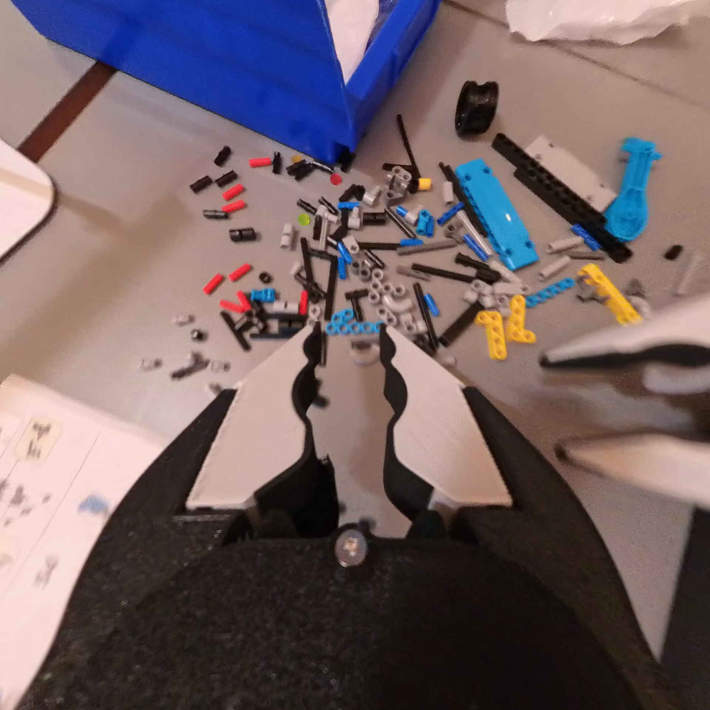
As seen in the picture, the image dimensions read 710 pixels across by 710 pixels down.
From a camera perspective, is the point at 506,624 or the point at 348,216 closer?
the point at 506,624

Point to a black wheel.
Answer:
(476, 107)

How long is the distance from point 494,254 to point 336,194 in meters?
0.123

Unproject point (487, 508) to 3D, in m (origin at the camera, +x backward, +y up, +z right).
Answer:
(-0.062, -0.032, 0.028)

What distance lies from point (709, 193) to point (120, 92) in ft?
1.527

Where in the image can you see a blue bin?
(230, 57)

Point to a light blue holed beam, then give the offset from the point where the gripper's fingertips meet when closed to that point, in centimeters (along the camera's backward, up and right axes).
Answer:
(351, 327), offset (-4.6, 0.4, -0.2)

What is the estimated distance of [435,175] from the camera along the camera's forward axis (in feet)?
0.746

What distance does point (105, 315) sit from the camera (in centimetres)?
19.6

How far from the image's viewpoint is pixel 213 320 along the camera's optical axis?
7.81 inches

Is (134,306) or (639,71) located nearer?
(134,306)

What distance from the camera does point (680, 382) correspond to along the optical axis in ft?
0.453

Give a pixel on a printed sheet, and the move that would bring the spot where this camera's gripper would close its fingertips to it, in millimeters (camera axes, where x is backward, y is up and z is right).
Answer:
(46,480), offset (-20, -87, -179)

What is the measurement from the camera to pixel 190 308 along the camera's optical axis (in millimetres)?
199

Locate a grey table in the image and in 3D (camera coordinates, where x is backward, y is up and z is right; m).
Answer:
[127, 161], at (-0.220, 0.143, -0.168)

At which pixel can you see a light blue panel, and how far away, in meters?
(495, 215), 0.213 meters

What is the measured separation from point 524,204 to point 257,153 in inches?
8.09

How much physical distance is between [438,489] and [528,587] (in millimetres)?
22

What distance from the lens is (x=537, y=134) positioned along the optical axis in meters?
0.238

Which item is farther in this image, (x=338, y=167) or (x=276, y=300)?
(x=338, y=167)

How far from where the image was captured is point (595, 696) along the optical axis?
38mm

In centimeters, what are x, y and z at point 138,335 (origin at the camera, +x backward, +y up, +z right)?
(-19.4, 1.3, -14.1)

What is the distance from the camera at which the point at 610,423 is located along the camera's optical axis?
19.2cm
